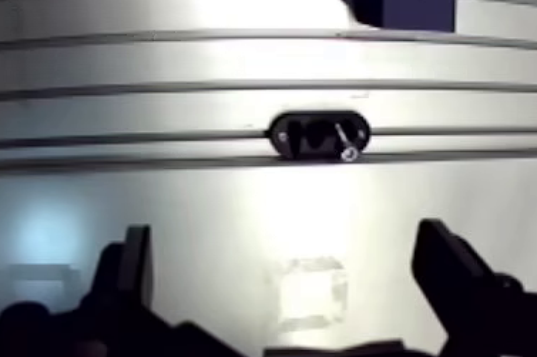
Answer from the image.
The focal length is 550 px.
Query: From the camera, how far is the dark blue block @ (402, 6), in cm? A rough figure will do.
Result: 43 centimeters.
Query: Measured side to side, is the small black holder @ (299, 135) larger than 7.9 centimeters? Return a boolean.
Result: False
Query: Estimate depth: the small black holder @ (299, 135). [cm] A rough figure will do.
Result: 53 centimeters.
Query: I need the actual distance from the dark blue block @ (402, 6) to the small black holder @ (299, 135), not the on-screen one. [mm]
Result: 163 millimeters.
